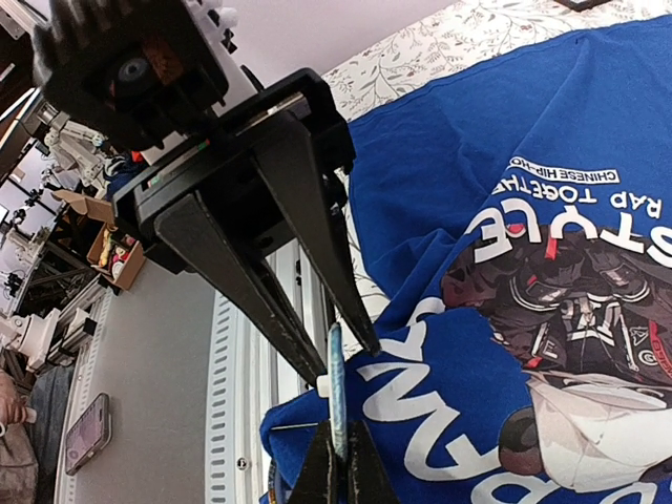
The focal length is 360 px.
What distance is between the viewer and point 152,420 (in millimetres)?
329

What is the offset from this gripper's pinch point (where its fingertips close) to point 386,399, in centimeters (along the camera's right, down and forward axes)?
(1.5, -0.3, 1.6)

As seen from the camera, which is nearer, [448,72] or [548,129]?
[548,129]

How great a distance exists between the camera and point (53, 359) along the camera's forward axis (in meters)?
0.627

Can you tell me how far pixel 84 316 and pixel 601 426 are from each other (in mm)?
812

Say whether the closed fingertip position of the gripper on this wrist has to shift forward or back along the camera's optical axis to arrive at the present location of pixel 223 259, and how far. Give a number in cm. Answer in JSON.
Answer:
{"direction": "forward", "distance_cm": 1.8}

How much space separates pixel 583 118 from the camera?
9.21 inches

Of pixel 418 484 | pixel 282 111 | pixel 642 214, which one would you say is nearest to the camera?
pixel 418 484

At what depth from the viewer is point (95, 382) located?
0.458 meters

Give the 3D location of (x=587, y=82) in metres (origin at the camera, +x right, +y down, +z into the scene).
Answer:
(0.229, -0.154, 0.248)

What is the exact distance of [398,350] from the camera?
12.6 cm

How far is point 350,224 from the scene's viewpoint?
32.3 cm

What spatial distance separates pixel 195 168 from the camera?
11.9 cm

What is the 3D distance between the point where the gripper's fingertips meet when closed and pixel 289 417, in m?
0.017

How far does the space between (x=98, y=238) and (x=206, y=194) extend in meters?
0.704

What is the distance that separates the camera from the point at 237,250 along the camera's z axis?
11.4cm

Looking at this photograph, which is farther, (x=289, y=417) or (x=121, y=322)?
(x=121, y=322)

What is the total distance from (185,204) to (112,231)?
2.076ft

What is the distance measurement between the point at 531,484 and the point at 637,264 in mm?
152

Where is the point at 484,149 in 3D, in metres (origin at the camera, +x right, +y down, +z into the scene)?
(0.124, -0.085, 0.278)

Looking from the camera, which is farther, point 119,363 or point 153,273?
point 153,273

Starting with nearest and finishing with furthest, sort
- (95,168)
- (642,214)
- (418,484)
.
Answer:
(418,484) < (642,214) < (95,168)

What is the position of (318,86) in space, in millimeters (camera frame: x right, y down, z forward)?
(-7, -63, 128)

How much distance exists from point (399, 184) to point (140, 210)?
0.780 ft

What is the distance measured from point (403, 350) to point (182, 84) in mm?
111

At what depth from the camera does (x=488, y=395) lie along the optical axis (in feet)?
0.344

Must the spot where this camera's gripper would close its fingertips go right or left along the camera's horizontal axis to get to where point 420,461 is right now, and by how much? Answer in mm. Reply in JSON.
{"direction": "right", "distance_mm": 24}
